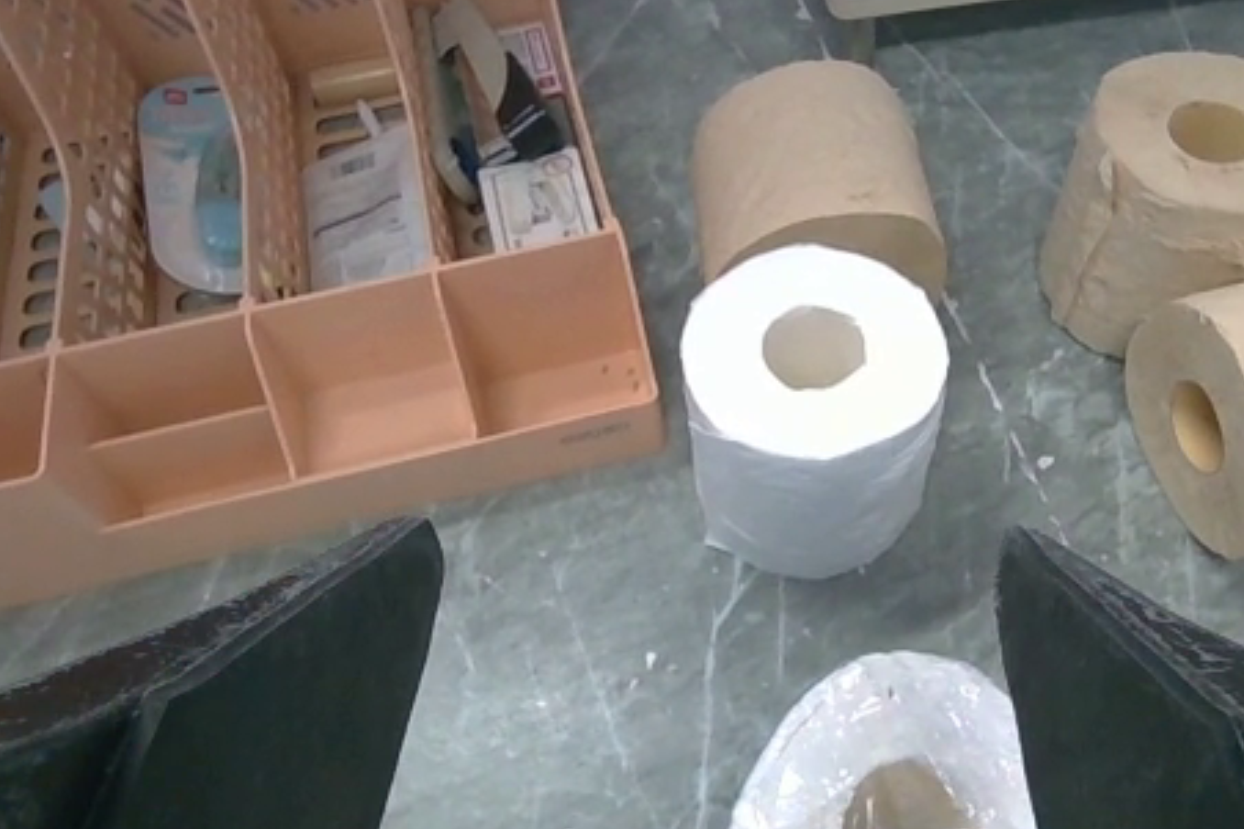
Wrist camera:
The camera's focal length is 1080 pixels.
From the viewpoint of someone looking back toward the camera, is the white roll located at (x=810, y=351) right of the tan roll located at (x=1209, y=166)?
yes

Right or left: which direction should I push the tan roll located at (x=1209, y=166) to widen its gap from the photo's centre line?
right

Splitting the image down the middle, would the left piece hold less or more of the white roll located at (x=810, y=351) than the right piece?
less

